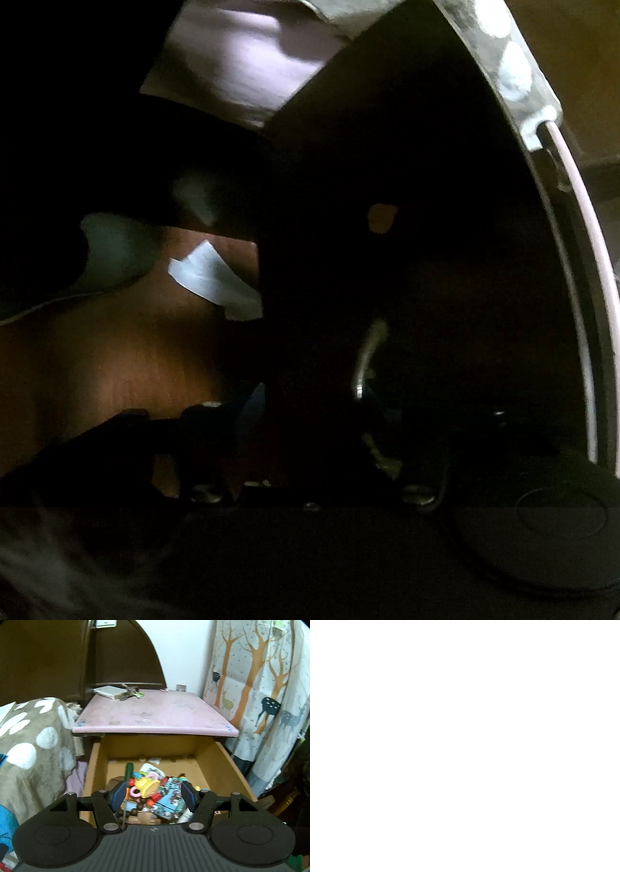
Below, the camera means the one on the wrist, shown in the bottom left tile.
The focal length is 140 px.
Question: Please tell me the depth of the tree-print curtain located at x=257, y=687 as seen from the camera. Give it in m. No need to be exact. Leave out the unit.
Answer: 0.32

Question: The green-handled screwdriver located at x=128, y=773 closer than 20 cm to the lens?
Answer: nope

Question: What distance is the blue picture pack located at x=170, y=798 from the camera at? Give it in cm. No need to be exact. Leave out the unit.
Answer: 35

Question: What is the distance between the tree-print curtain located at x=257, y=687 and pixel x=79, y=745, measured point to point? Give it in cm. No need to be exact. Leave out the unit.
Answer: 59

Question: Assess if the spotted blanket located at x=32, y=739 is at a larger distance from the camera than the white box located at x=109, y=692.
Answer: nope

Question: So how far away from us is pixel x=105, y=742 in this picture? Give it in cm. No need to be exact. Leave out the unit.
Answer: 45

